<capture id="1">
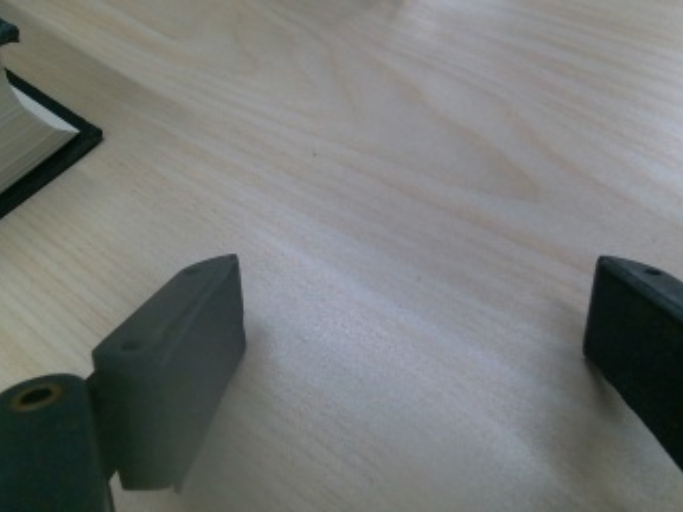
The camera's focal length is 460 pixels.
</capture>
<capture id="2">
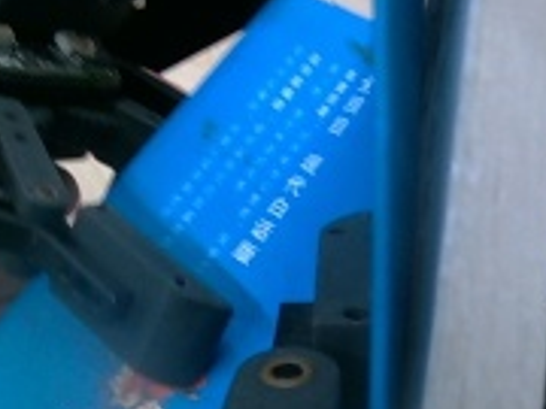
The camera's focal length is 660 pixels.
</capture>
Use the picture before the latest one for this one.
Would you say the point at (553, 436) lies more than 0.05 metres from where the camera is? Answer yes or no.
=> Yes.
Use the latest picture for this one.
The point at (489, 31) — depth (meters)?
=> 0.065 metres.
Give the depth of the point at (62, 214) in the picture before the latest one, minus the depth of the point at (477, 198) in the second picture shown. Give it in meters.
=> 0.062 metres.
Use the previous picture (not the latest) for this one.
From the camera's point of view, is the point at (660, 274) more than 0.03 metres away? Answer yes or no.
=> Yes.
